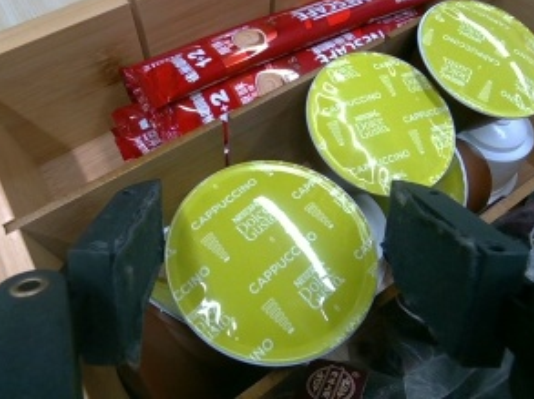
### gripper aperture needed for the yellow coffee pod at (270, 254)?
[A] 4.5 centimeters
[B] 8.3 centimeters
[A] 4.5 centimeters

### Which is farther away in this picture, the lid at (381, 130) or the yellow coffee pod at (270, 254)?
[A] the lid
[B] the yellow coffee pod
[A] the lid

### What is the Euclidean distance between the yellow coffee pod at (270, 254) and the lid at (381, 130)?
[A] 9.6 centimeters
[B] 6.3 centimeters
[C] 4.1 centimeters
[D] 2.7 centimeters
[B] 6.3 centimeters

